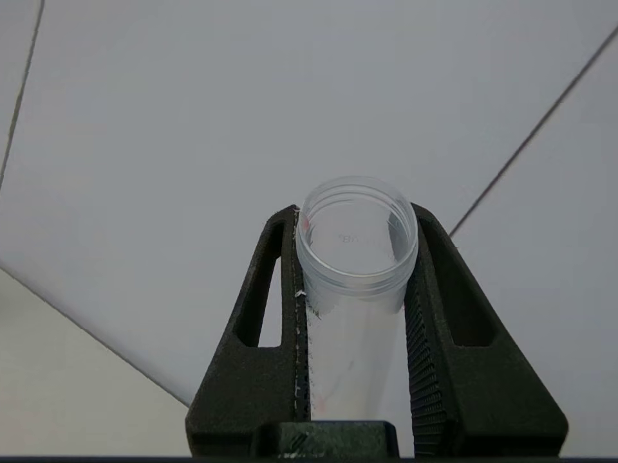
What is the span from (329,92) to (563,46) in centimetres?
16.1

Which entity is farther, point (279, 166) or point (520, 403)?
point (279, 166)

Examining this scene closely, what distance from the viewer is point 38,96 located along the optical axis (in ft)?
1.31

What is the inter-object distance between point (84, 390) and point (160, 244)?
0.16 m

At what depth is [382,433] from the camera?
0.279 ft

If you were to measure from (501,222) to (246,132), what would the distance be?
21.6 cm

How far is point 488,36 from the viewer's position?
282mm

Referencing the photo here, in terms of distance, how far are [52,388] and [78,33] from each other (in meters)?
0.33

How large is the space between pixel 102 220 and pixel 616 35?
1.471 feet

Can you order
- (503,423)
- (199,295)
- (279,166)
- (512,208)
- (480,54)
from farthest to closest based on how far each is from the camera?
(199,295), (279,166), (512,208), (480,54), (503,423)

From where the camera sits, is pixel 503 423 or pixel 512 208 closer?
pixel 503 423

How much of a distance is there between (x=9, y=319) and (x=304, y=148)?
35.4 cm

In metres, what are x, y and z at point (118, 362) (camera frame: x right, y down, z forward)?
(-0.206, 0.142, 0.454)

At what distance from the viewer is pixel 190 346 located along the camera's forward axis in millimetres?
439

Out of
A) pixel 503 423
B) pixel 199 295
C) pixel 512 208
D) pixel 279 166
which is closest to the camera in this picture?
pixel 503 423

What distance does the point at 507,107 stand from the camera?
0.958 feet

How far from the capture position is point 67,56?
0.38m

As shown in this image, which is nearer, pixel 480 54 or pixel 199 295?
pixel 480 54

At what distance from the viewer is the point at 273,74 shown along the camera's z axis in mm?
332

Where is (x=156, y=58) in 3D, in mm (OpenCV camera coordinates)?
(-128, -145, 355)

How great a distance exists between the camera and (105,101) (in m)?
0.38

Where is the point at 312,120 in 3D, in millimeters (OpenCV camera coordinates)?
(3, -88, 334)

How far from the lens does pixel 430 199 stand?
326mm
